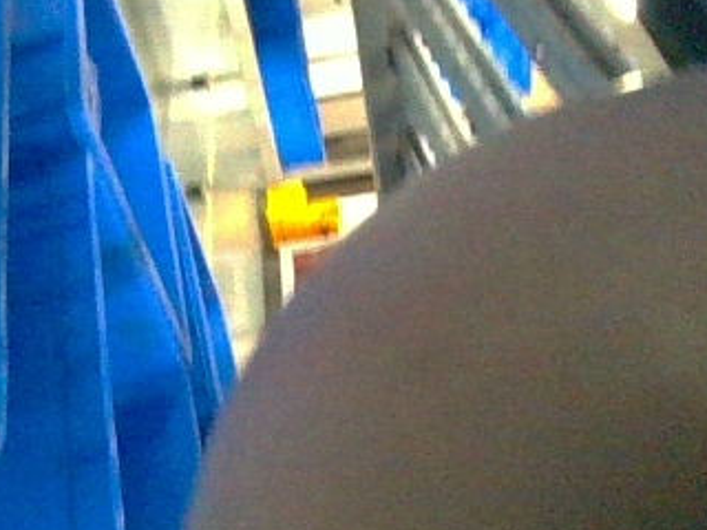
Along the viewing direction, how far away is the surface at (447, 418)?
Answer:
6.5 cm.
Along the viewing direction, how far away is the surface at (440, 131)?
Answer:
106.9 cm.
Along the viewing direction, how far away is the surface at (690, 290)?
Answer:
6.5 cm.
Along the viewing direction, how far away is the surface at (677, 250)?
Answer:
6.7 cm.
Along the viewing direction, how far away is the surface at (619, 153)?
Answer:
7.3 cm.
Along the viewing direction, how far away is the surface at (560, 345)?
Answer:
6.5 cm.
